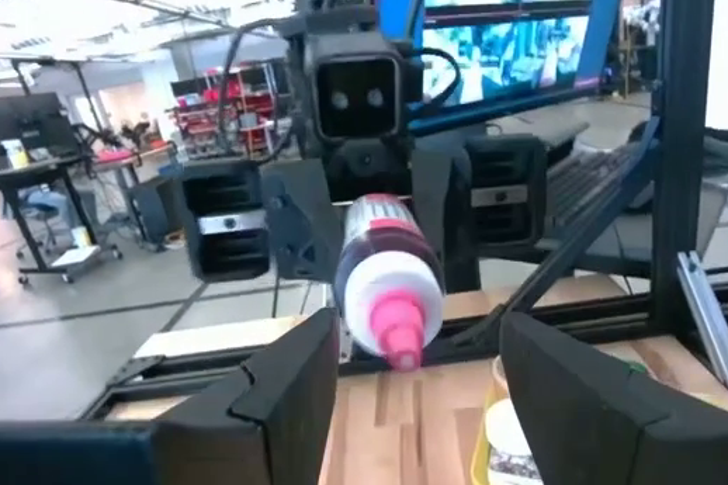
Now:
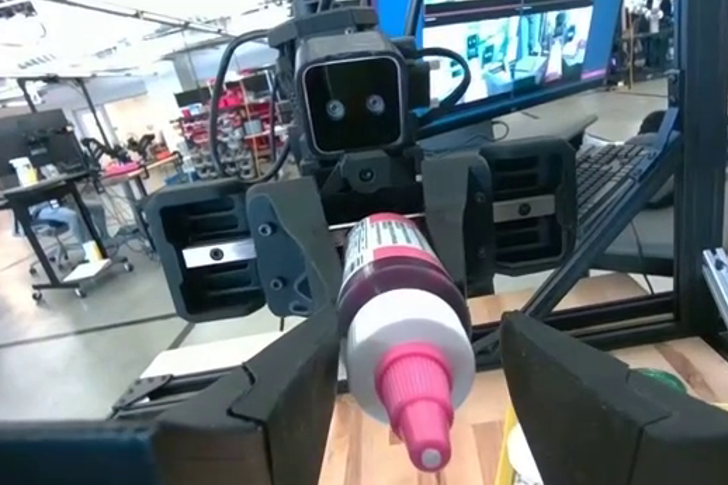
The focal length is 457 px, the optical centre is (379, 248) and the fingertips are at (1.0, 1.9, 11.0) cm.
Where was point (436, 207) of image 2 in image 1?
[422, 191]
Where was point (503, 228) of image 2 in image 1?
[482, 213]
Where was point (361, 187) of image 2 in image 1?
[360, 170]
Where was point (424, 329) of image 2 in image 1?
[407, 280]
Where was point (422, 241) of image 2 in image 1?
[409, 217]
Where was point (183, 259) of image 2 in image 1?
[200, 227]
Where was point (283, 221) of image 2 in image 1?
[292, 196]
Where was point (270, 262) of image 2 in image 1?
[280, 231]
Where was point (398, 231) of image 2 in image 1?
[389, 208]
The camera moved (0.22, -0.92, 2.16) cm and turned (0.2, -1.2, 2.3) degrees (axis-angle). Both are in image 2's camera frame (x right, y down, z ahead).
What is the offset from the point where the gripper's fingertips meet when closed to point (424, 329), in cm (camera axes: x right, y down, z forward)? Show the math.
In image 1: (407, 280)
Lens distortion: small
Without the rotation = (407, 280) rotated by (-0.2, 1.2, -2.3) degrees = (418, 280)
Parallax in y = 280 - 329 = -49 px
Pixels from centre = 280 - 248 = 32 px
Depth = (focal length × move down - pixels from centre × move ahead) / parallax = (457 × (-0.92) - 32 × 2.16) / (-49) = (-420.44 - 69.12) / (-49) = -489.56 / (-49) = 10.0 cm
Right of the camera = (x - centre x) × depth / focal length = (424 - 379) × 10.0 / 457 = 1.0 cm
Down from the camera = (y - centre y) × depth / focal length = (329 - 248) × 10.0 / 457 = 1.8 cm
From the fingertips = (right, down, depth) - fingertips = (1.0, 1.8, 10.0) - (1.0, 1.9, 11.0) = (0.0, -0.1, -1.0) cm
Between the fingers? yes
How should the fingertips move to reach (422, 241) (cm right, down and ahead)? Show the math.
In image 1: (409, 217)
Lens distortion: small
Without the rotation = (409, 217) rotated by (-0.2, 1.2, -2.3) degrees = (417, 217)
Parallax in y = 217 - 241 = -24 px
Pixels from centre = 217 - 248 = -31 px
Depth = (focal length × move down - pixels from centre × move ahead) / parallax = (457 × (-0.92) - (-31) × 2.16) / (-24) = (-420.44 - (-66.96)) / (-24) = -353.48 / (-24) = 14.7 cm
Right of the camera = (x - centre x) × depth / focal length = (422 - 379) × 14.7 / 457 = 1.4 cm
Down from the camera = (y - centre y) × depth / focal length = (241 - 248) × 14.7 / 457 = -0.2 cm
From the fingertips = (right, down, depth) - fingertips = (1.4, -0.2, 14.7) - (1.0, 1.9, 11.0) = (0.4, -2.1, 3.7) cm
Between the fingers? no
